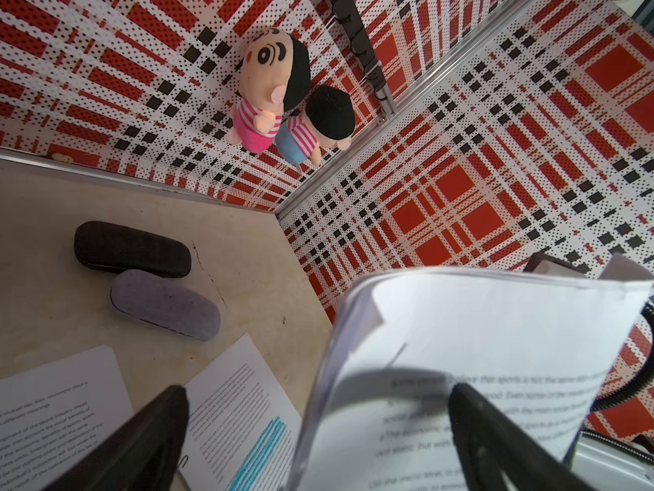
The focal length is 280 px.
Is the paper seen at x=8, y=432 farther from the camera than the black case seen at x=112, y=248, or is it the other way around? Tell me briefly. That's the black case.
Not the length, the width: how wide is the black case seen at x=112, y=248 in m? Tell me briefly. I'd estimate 0.057 metres.
